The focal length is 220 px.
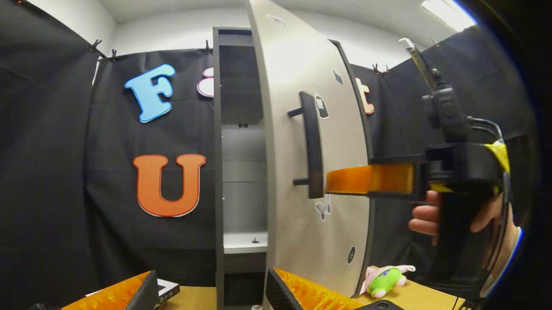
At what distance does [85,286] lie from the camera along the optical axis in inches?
17.97

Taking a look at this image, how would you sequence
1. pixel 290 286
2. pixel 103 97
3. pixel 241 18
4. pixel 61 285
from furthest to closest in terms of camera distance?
pixel 241 18 → pixel 103 97 → pixel 61 285 → pixel 290 286

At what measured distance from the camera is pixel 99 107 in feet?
2.42

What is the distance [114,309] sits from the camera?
0.184 ft

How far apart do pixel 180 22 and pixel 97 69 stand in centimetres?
92.9

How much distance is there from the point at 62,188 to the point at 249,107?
78.6 cm

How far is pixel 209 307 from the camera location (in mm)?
519

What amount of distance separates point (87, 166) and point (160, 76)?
23.72 inches

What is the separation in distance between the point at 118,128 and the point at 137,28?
127.3 centimetres

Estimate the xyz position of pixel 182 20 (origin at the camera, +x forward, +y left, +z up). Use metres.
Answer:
(1.352, 0.640, 1.298)

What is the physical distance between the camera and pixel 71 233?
1.625ft

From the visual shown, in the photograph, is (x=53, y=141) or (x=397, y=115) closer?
(x=53, y=141)

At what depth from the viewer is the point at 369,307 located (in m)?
0.07

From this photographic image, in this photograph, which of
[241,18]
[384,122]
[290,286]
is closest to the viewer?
[290,286]

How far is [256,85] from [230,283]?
745 millimetres

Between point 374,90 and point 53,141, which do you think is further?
point 374,90

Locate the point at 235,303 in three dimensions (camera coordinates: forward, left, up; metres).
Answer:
(0.410, 0.071, -0.409)

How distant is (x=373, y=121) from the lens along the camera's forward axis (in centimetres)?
118.5

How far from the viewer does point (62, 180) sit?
511mm

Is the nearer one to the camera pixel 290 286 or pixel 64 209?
pixel 290 286

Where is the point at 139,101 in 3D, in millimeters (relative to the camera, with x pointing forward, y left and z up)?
(832, 600, 301)

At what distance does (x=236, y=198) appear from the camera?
2.141 ft

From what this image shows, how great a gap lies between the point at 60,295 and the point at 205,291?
59.8 cm
